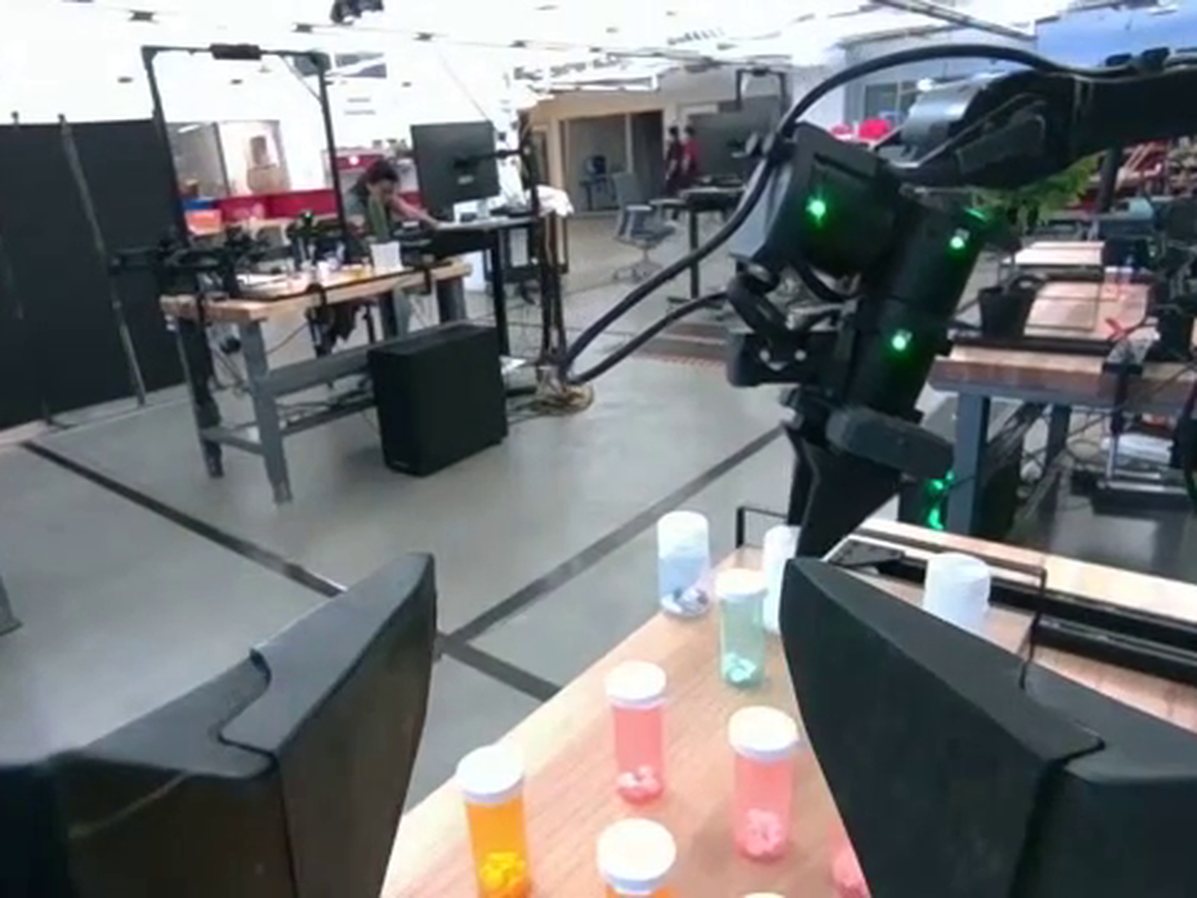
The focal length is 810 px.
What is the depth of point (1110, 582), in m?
0.778
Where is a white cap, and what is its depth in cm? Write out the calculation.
Location: (637, 851)
Edge pixels: (597, 856), (674, 856)
Apparent size = 674 - 597 = 77 px
Real size ≈ 2.6 cm
Distance = focal length * real size / apparent size = 810 * 2.6 / 77 = 27.4 cm
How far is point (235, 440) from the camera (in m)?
3.723
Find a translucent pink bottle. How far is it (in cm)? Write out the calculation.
Location: (637, 682)
Edge pixels: (635, 662), (635, 804)
Apparent size = 804 - 662 = 142 px
Real size ≈ 6.8 cm
Distance = focal length * real size / apparent size = 810 * 6.8 / 142 = 38.8 cm
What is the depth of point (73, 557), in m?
3.063
